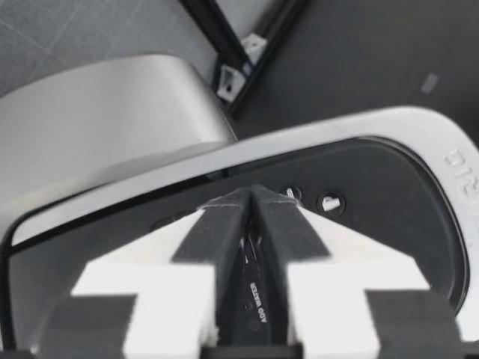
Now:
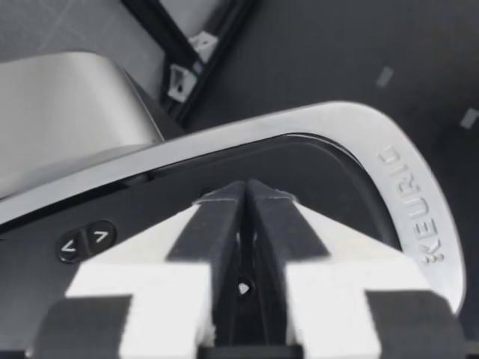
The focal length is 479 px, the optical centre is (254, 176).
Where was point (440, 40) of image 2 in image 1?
out of view
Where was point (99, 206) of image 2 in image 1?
[183, 198]
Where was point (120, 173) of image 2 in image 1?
[202, 168]
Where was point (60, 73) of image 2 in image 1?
[142, 74]
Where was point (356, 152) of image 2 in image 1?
[423, 155]
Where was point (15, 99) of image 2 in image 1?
[101, 97]
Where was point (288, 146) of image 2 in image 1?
[359, 147]
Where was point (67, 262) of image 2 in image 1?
hidden
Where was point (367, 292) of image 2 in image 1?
on the gripper
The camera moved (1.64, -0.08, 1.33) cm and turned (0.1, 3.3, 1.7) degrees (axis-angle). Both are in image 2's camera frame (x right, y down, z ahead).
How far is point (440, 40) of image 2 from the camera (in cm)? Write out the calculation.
Same point in image 1: out of view, so can't triangulate
Estimated depth ≈ 43.1 cm
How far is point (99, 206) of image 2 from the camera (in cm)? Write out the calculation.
Same point in image 1: (183, 198)
Lens distortion: small
With the camera's turn undone = (183, 198) rotated by (-0.1, -3.3, -1.7) degrees = (155, 202)
Disparity in x = 155 - 99 = 56 px
Pixels from centre = 155 - 254 = -99 px
Depth = (focal length * move right - pixels from centre * move ahead) / disparity = (479 * 1.64 - (-99) * 1.33) / 56 = (785.56 - (-131.67)) / 56 = 917.23 / 56 = 16.4 cm
